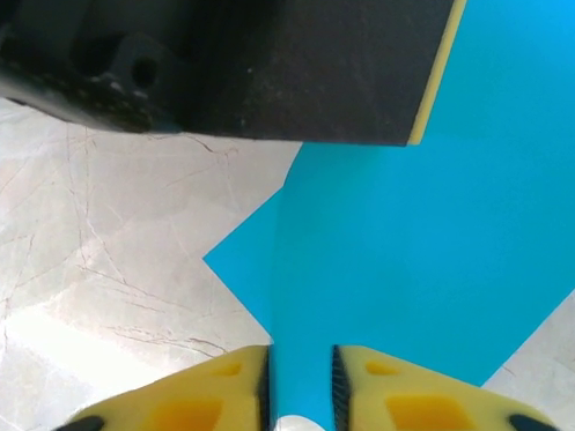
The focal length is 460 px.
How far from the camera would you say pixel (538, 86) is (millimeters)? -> about 160mm
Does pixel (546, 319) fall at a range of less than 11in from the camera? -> yes
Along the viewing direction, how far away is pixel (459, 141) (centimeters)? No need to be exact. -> about 16cm
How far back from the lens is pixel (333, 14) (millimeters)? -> about 53mm
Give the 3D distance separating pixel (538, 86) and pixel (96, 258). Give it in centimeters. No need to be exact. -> about 17cm
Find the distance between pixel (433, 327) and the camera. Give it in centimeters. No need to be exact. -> about 16cm
